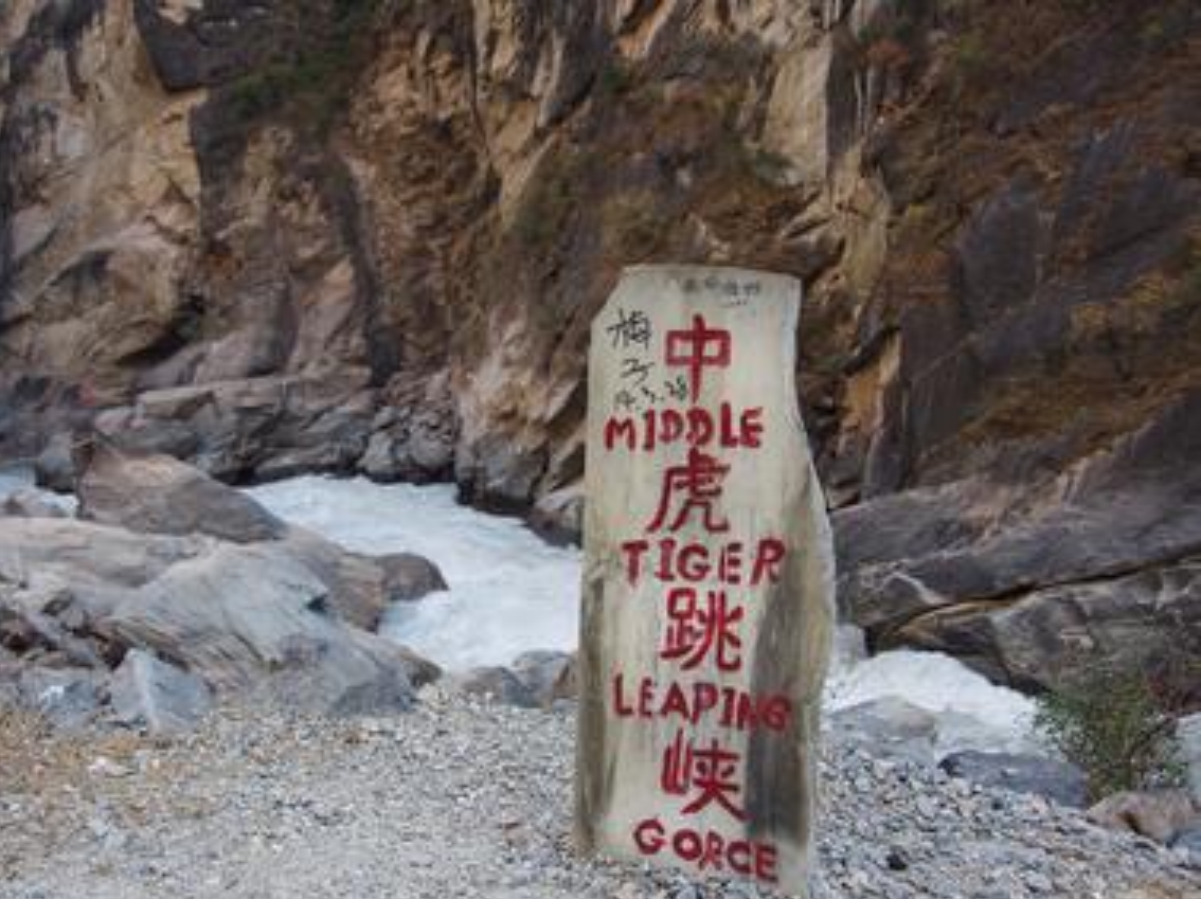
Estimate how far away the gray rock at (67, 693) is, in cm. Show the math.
Edge pixels: (20, 694), (106, 694)
True size ≈ 37.5 cm
Size in pixels = 106 − 20 = 86 px
Focal length ≈ 1440 px
Depth = focal length × true size / size in pixels = 1440 × 37.5 / 86 = 627.9 cm
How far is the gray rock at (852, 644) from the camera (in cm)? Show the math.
Edge pixels: (849, 622), (849, 666)
True size ≈ 34.2 cm
Size in pixels = 666 − 622 = 44 px
Depth = focal length × true size / size in pixels = 1440 × 34.2 / 44 = 1119.3 cm
